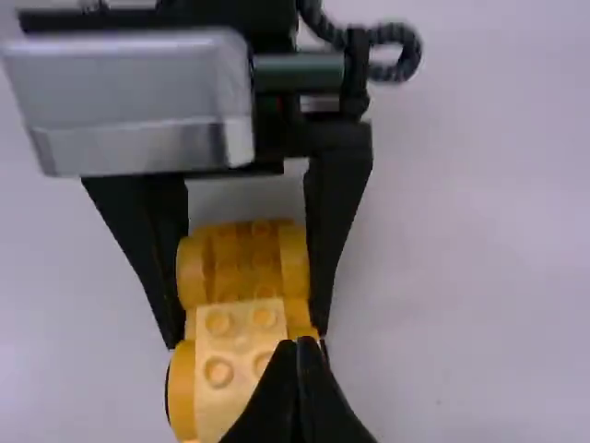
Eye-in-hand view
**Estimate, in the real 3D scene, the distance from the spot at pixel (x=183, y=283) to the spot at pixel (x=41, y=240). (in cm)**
A straight line from the spot at pixel (x=183, y=283) to the spot at pixel (x=41, y=240) would be 10.4 cm long.

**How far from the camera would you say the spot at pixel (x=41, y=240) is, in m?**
Seen from the camera, the spot at pixel (x=41, y=240) lies at a depth of 0.193 m.

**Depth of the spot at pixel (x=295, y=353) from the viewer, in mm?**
The spot at pixel (x=295, y=353) appears at a camera distance of 81 mm.

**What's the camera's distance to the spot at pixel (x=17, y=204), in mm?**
The range from the camera to the spot at pixel (x=17, y=204) is 207 mm.

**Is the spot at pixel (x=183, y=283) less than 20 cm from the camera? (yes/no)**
Yes

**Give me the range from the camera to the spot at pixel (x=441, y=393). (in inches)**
Measured from the camera, the spot at pixel (x=441, y=393) is 5.9 in away.

